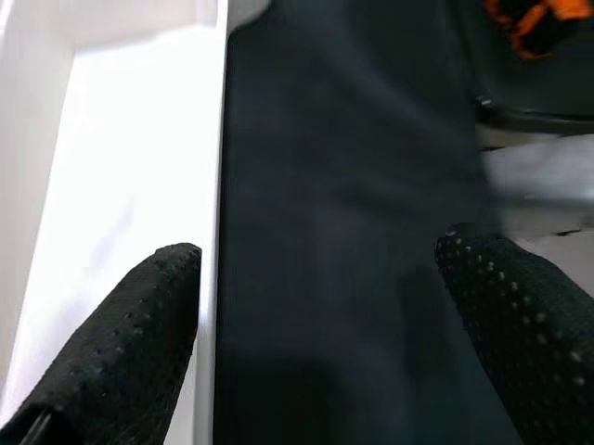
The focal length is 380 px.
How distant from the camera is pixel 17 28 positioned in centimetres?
15.0

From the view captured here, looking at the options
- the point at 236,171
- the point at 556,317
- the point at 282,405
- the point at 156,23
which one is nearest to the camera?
the point at 556,317

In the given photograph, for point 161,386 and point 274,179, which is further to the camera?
point 274,179

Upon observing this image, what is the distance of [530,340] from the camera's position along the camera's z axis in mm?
65

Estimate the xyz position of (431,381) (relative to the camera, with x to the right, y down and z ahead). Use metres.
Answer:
(0.044, 0.051, 0.120)

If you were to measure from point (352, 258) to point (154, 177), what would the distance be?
0.086 meters

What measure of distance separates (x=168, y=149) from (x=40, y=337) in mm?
83

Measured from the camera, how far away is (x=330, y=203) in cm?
14.3

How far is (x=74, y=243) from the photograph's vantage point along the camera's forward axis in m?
0.141

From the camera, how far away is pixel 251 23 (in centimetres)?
17.2

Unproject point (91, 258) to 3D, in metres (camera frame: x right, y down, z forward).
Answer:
(-0.072, 0.013, 0.136)

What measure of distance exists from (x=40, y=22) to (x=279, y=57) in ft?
0.329

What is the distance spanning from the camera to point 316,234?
137 mm

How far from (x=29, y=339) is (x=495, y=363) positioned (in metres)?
0.141

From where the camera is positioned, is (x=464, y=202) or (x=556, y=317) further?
(x=464, y=202)

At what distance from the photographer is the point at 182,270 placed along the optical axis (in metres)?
0.083

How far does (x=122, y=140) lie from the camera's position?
0.532 feet

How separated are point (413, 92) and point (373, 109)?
0.024 metres

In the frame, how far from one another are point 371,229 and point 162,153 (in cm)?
9.1

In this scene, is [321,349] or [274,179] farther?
[274,179]

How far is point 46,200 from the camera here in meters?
0.146

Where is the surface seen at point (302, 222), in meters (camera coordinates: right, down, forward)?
(0.003, 0.001, 0.138)

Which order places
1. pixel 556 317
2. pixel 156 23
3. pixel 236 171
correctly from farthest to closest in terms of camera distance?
pixel 156 23 → pixel 236 171 → pixel 556 317
